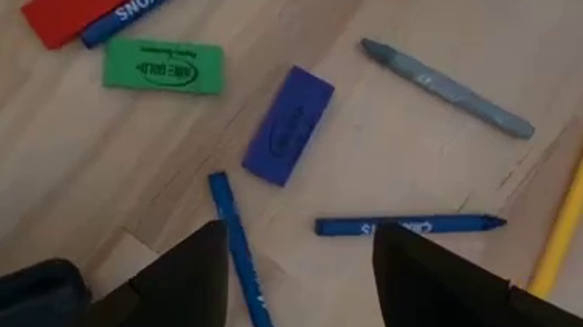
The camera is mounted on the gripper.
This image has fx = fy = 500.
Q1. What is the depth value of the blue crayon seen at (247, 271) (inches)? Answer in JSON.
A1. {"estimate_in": 8.4}

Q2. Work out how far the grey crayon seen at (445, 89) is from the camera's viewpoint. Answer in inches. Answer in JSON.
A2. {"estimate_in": 9.0}

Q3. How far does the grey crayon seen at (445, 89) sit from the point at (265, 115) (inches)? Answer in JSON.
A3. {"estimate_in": 3.2}

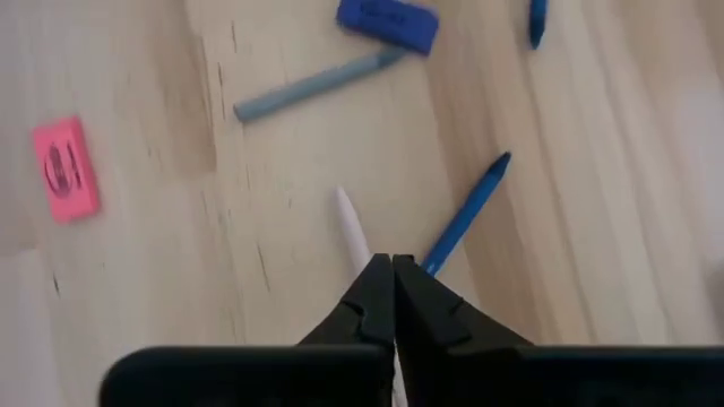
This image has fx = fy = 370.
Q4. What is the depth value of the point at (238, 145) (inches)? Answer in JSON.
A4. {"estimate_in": 7.2}

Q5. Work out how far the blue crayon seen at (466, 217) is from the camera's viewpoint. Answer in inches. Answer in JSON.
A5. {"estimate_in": 6.9}

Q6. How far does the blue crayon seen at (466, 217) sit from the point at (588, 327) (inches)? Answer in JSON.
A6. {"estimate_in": 3.1}

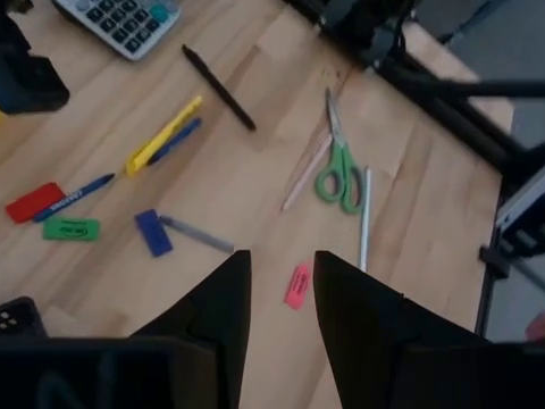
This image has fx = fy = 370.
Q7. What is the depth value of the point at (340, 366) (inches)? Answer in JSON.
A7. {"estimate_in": 3.4}

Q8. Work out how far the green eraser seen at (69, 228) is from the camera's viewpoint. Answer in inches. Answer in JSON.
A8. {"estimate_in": 13.4}

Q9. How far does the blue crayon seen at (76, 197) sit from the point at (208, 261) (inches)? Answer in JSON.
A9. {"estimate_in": 5.8}

